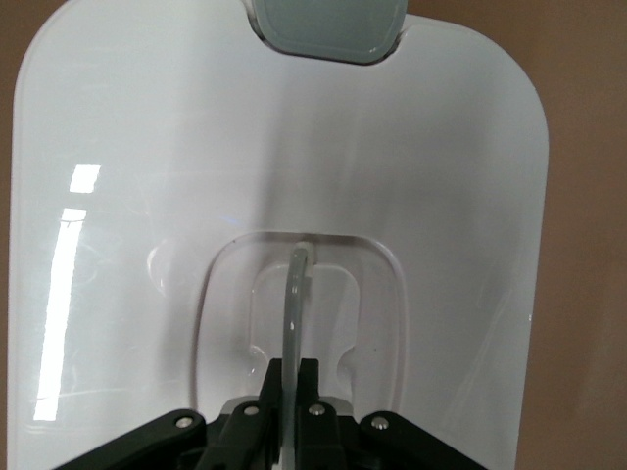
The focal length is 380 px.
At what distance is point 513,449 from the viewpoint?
8.08 inches

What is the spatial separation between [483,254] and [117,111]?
18.2 centimetres

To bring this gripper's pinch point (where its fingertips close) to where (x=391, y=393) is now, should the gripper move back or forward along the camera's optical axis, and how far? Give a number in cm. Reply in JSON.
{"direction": "forward", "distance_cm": 2.9}

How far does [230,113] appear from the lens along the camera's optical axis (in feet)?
0.55

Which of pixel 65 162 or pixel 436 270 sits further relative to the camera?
pixel 436 270

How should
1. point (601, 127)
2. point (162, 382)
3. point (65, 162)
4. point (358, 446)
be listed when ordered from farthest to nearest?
point (601, 127)
point (162, 382)
point (65, 162)
point (358, 446)

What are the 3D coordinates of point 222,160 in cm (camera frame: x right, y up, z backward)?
(-4.3, 3.6, -17.3)

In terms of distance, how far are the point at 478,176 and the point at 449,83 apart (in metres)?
0.05

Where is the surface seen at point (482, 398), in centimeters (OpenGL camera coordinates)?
(8.7, -8.3, -19.7)

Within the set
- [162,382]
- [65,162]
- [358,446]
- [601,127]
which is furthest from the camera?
[601,127]

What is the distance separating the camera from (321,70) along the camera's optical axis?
0.17 meters

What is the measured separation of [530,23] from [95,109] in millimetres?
359

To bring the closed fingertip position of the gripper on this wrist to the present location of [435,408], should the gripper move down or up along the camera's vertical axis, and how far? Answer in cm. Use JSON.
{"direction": "down", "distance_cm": 2.5}

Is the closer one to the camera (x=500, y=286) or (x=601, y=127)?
(x=500, y=286)

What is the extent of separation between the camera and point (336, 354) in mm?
191

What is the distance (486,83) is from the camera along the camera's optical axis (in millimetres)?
174

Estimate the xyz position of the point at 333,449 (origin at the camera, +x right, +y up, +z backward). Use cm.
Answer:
(0.4, -5.1, -9.2)

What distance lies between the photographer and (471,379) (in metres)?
0.20

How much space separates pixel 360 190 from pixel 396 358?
0.09 meters

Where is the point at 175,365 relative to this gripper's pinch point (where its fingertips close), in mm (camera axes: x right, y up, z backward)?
(-56, 3, -13)

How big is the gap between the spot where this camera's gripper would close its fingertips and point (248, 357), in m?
0.03

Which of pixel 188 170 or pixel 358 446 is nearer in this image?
pixel 358 446

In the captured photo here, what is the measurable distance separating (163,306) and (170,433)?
8.1cm

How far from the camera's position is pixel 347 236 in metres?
0.19

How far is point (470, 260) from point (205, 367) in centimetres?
14.1

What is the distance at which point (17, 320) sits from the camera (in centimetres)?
15.3

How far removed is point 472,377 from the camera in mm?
196
